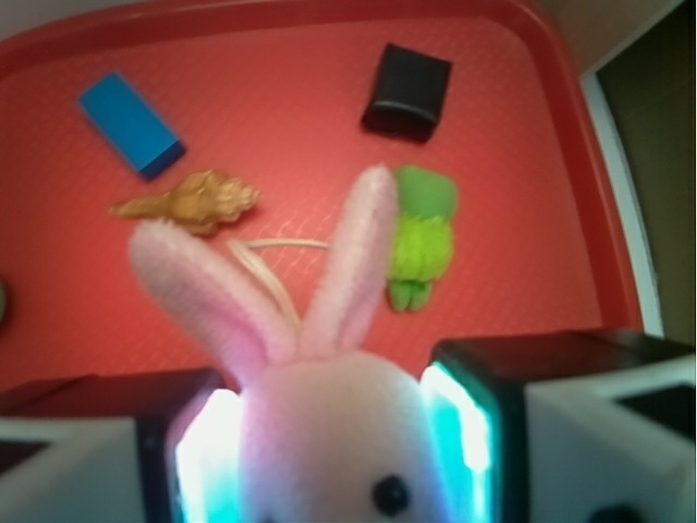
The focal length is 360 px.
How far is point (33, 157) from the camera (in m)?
0.20
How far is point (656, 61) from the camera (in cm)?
20.2
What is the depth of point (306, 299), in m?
0.20
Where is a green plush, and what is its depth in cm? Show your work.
Pixel: (422, 255)
Endpoints: (419, 309), (428, 171)
Apparent size = sqrt((428 - 419)^2 + (309 - 171)^2) = 138 px
Physical size: about 7.4 cm
Distance from the camera = focal length * physical size / apparent size = 360 * 7.4 / 138 = 19.3 cm
